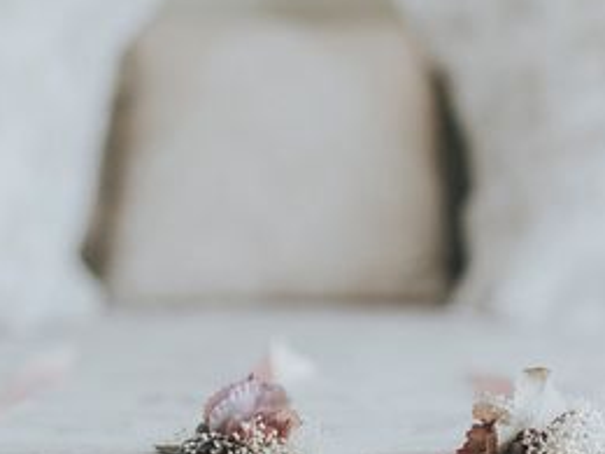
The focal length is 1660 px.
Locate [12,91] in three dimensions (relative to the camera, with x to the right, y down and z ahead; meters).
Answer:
(-0.32, -0.15, 1.82)

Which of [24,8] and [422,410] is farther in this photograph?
[24,8]

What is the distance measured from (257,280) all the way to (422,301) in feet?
0.65

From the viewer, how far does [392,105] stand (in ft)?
6.49

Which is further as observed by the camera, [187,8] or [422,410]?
[187,8]

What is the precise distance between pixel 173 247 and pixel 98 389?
2.24 ft

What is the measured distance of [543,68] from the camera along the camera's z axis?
1.88 meters

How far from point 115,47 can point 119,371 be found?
0.71 m

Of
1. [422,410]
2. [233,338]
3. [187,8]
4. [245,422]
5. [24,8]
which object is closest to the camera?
[245,422]

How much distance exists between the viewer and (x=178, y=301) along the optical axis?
75.5 inches

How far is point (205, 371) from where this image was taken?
4.42ft

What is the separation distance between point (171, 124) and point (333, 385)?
0.76 metres

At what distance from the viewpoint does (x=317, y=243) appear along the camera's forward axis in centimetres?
191

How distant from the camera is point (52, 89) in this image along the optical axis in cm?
186

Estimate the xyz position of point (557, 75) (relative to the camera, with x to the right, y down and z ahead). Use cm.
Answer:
(29, -17, 187)

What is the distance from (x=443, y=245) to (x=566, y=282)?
9.8 inches

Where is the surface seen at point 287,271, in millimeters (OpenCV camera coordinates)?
(-18, 51, 1907)

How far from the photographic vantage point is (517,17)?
1.93 meters

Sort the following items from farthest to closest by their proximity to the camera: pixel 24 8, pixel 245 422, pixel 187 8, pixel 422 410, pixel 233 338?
pixel 187 8, pixel 24 8, pixel 233 338, pixel 422 410, pixel 245 422

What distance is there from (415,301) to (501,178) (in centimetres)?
19

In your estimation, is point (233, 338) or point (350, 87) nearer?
point (233, 338)

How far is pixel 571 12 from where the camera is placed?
1.91m
